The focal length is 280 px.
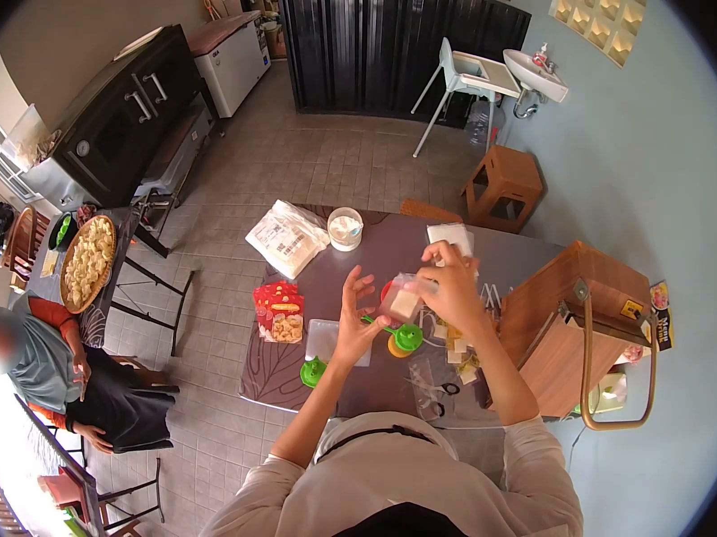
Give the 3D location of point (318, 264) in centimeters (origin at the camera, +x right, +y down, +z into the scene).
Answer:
(-11.6, -1.1, 79.0)

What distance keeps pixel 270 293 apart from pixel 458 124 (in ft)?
6.186

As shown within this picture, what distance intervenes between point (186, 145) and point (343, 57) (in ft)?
4.350

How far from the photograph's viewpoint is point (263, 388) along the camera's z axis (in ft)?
2.036

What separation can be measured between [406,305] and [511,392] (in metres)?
0.208

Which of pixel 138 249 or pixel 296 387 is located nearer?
pixel 296 387

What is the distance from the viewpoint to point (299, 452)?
34.0cm

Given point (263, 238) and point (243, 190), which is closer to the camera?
point (263, 238)

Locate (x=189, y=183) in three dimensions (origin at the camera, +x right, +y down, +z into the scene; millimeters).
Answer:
(-1252, -649, 1712)

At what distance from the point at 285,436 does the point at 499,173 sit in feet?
4.598

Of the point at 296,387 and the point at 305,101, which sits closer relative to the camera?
the point at 296,387

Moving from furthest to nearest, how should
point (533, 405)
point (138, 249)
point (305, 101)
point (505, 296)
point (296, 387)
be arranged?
1. point (305, 101)
2. point (138, 249)
3. point (505, 296)
4. point (296, 387)
5. point (533, 405)

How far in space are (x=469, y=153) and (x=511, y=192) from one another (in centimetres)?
74.3

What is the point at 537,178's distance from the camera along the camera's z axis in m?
1.201

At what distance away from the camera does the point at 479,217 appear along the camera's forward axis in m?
1.509

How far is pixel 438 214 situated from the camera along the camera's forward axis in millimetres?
1142

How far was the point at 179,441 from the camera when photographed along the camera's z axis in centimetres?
109.6

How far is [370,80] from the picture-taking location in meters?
1.822

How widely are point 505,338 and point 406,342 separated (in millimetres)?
290

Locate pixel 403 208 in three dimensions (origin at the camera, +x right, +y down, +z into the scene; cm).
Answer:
(19.6, -26.4, 117.7)

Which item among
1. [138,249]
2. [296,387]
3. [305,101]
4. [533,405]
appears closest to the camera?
[533,405]

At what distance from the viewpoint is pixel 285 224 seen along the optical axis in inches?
29.89

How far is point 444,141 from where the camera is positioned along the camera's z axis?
1.866m
